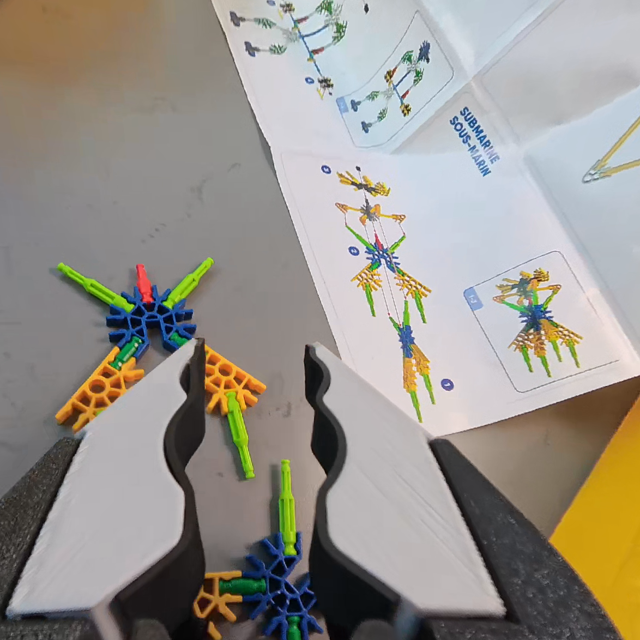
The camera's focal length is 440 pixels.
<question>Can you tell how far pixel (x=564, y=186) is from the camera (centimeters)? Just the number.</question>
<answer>27</answer>
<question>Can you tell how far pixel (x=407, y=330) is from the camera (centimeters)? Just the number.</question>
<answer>25</answer>
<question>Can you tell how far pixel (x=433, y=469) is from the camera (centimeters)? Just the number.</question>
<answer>9</answer>
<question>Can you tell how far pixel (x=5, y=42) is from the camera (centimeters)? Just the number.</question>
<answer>25</answer>
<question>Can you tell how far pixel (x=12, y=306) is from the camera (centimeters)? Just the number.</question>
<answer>17</answer>
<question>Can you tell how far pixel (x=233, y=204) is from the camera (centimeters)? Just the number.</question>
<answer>25</answer>
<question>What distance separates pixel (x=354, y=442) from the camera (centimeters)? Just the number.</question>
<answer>9</answer>
